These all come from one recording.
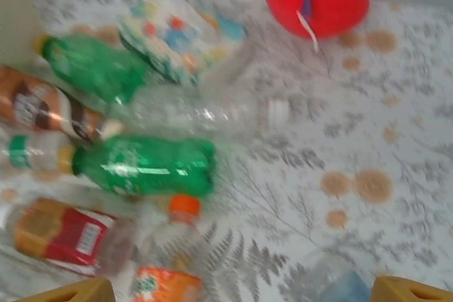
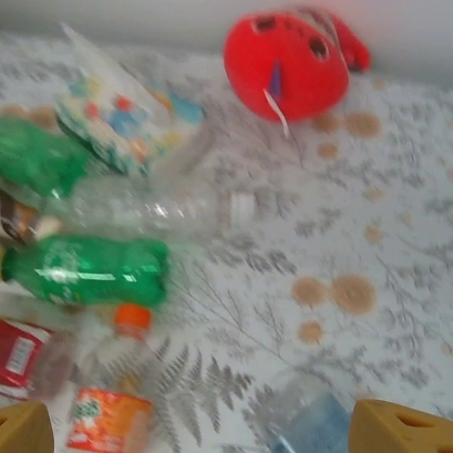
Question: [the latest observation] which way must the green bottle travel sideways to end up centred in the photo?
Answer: right

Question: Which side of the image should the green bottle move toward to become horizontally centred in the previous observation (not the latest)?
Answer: right

